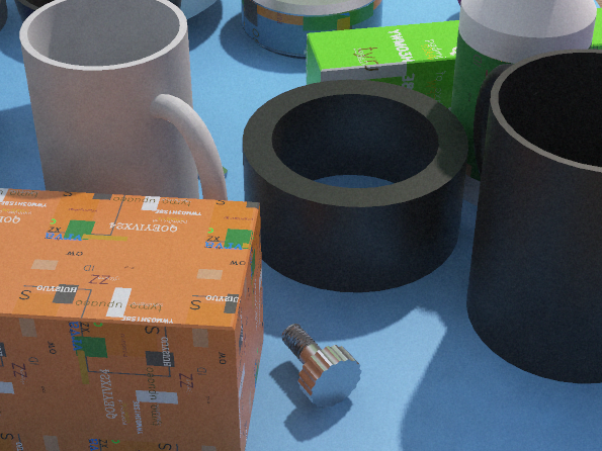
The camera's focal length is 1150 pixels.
Q1. Can you see whether the spot at pixel (407, 77) or the mug at pixel (117, 103) is farther from the camera?
A1. The spot at pixel (407, 77)

Q2. how far is it the mug at pixel (117, 103) to the spot at pixel (83, 21)
I need it in millimetres. A rough figure will do.
A2. Approximately 63 millimeters

Q3. Distance, the spot at pixel (135, 428) to the spot at pixel (168, 162)? I need it in millimetres. A rough figure will do.
A3. Approximately 116 millimeters

Q4. Guess how far the spot at pixel (147, 349) is from the lens. I need it in millimetres. A rough figure will do.
A4. Approximately 398 millimeters

Q5. Depth to the spot at pixel (106, 409), please. I need it in millimetres. A rough figure will do.
A5. Approximately 419 millimeters

Q6. What is the Euclidean distance between the spot at pixel (147, 349) and the spot at pixel (106, 409)? I need it in millimetres. A rough figure will do.
A6. Approximately 36 millimeters

Q7. Which is nearer in depth, the spot at pixel (135, 428) or the spot at pixel (284, 194)?
A7. The spot at pixel (135, 428)

